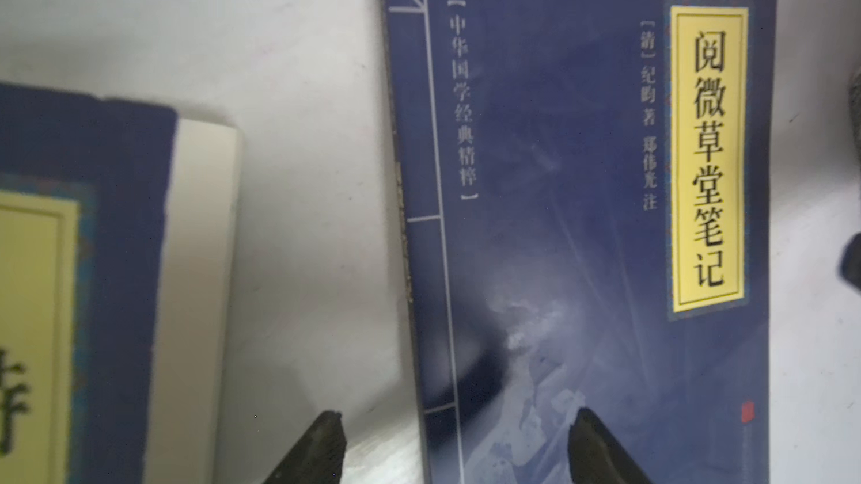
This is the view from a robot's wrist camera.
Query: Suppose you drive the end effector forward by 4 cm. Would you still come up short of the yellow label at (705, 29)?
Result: yep
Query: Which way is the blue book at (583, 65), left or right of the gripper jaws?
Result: right
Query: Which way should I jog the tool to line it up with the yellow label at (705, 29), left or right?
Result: right
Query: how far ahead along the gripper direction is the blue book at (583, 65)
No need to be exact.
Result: 6 cm
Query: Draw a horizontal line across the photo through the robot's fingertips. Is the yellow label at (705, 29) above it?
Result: yep
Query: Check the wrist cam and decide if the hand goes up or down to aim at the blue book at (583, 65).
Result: up
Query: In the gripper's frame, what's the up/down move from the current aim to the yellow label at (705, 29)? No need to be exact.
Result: up by 8 cm
